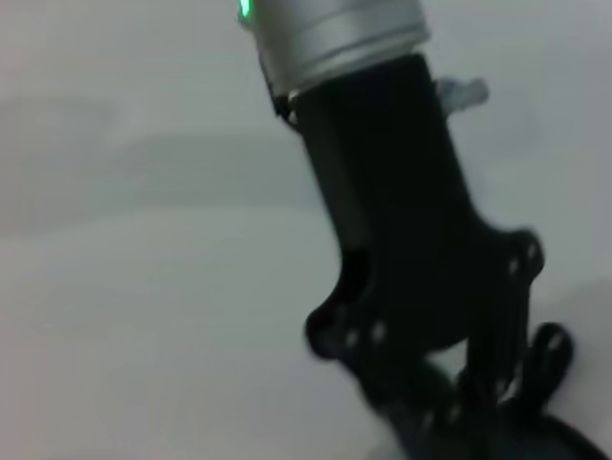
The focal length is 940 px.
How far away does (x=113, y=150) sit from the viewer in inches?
20.33

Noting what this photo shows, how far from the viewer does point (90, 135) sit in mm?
528

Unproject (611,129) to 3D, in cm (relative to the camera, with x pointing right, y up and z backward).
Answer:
(16.8, 5.6, -51.6)

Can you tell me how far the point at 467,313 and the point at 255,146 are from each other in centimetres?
24.8

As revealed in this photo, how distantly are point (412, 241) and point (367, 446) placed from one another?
0.392ft

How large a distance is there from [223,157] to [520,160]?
15.9 cm

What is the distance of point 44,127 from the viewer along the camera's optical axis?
0.534m

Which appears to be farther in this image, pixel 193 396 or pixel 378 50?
pixel 193 396

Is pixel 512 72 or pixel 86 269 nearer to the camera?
pixel 86 269

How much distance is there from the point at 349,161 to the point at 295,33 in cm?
4.3

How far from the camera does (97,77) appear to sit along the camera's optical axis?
569 millimetres

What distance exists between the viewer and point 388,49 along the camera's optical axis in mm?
289

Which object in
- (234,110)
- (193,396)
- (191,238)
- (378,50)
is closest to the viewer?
(378,50)

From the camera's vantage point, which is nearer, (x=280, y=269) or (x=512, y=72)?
(x=280, y=269)

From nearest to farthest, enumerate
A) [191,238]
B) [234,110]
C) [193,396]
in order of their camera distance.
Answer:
1. [193,396]
2. [191,238]
3. [234,110]

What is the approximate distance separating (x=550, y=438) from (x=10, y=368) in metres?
0.224

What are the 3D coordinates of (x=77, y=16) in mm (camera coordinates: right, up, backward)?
(-146, 138, -621)

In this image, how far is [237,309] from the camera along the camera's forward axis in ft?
1.406

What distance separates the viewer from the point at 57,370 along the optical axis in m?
0.407

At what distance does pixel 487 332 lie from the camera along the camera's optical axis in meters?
0.300

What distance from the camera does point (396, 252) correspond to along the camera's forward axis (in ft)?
0.933

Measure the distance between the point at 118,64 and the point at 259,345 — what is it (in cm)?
24.2

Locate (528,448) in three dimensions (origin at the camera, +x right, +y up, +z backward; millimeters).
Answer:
(81, -79, -342)
